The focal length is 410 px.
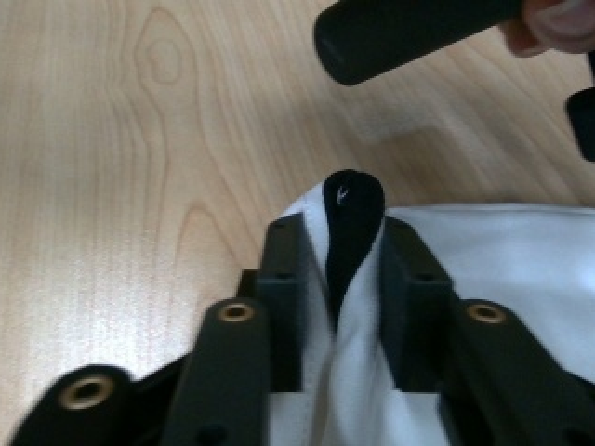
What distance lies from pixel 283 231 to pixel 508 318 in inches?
1.82

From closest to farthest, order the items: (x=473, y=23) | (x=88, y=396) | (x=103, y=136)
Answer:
(x=88, y=396) → (x=473, y=23) → (x=103, y=136)

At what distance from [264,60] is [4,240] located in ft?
0.35

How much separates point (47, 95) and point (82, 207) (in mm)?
52

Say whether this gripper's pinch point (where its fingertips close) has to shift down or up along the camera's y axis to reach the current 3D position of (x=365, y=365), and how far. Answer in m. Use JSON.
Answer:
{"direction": "down", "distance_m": 0.023}

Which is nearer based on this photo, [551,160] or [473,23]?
[473,23]

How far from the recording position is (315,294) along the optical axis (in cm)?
9.0

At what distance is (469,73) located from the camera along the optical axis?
0.15 m

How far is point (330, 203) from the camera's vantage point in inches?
3.69

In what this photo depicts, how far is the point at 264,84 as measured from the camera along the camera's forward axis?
0.488 ft

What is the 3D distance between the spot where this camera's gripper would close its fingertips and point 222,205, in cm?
3.7

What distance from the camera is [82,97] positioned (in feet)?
0.47

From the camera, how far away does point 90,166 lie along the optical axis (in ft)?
0.43

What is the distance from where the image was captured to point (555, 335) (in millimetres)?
91

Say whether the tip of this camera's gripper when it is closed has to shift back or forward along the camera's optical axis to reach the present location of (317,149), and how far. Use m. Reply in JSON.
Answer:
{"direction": "forward", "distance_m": 0.023}

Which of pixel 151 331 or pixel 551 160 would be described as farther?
pixel 551 160

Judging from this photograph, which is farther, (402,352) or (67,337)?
(67,337)

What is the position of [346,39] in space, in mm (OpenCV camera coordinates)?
(13, -48, 105)

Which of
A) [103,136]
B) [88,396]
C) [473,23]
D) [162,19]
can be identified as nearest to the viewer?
[88,396]

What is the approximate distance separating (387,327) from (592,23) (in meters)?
0.07

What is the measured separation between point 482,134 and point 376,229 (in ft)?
0.25

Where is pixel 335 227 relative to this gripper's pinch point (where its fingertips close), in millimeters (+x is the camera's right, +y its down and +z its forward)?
(0, -5, -20)

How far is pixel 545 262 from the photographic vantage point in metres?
0.10

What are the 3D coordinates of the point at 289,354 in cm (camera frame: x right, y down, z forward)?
(-0.1, 2.3, 7.2)

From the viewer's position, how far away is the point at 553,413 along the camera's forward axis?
47mm

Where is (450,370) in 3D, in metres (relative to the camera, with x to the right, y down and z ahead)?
(0.025, 0.025, 0.067)
